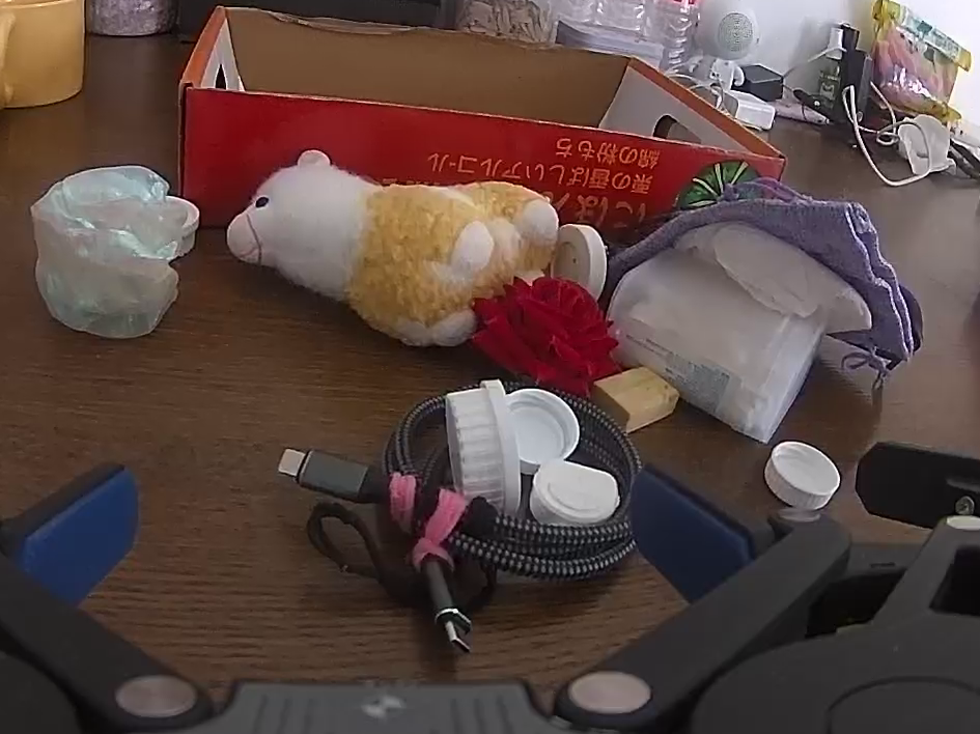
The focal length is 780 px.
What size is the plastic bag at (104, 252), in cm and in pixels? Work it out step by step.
Physical size ≈ 6.4 cm
Endpoints: (85, 330), (126, 166)
Size in the image = sqrt((126 - 85)^2 + (330 - 166)^2) = 169 px
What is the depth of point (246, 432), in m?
0.251
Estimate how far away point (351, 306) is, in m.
0.305
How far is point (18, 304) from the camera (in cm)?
29.6
